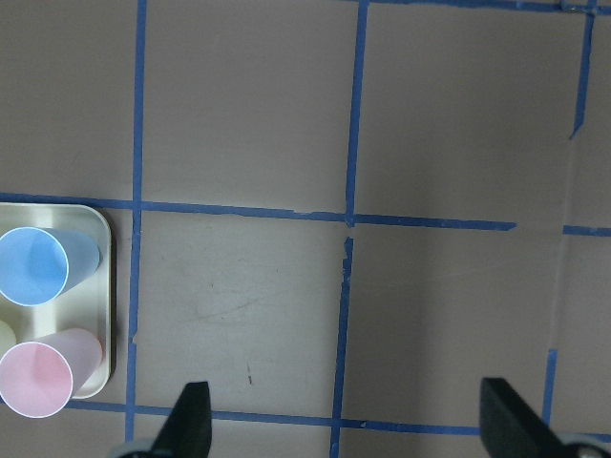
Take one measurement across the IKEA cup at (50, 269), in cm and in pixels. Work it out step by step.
Real size ≈ 7.4 cm
Edges: (50, 228), (50, 300)
Size in the image = 300 − 228 = 72 px
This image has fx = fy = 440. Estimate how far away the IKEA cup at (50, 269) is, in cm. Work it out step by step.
Depth = focal length × real size / size in the image = 440 × 7.4 / 72 = 45.2 cm
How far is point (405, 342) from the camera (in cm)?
50.3
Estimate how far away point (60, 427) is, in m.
0.518
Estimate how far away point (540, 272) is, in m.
0.494
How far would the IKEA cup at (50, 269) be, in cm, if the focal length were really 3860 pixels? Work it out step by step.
Depth = focal length × real size / size in the image = 3860 × 7.4 / 72 = 396.7 cm
